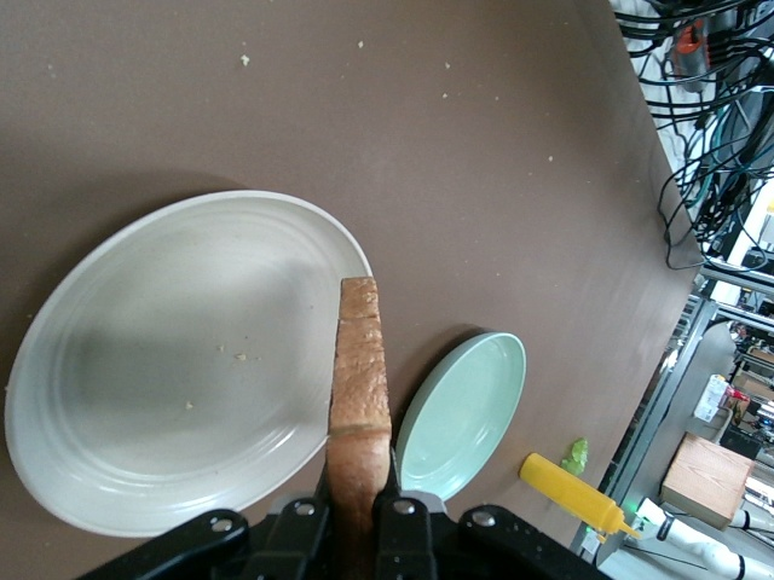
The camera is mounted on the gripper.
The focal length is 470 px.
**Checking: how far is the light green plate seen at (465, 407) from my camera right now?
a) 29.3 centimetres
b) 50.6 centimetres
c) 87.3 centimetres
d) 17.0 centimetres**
b) 50.6 centimetres

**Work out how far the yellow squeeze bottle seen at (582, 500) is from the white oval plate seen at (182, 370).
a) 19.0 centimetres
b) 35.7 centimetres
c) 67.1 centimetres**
c) 67.1 centimetres

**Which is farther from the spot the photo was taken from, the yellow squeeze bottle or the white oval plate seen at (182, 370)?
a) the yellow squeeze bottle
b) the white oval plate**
a) the yellow squeeze bottle

